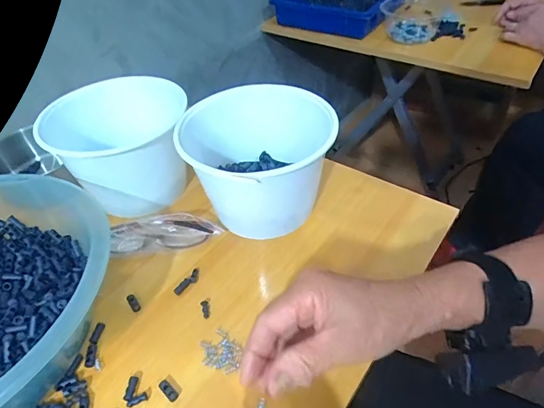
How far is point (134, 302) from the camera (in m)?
0.380
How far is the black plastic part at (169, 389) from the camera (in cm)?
32.0
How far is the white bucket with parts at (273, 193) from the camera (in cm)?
43.6
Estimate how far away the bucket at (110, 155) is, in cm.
47.3
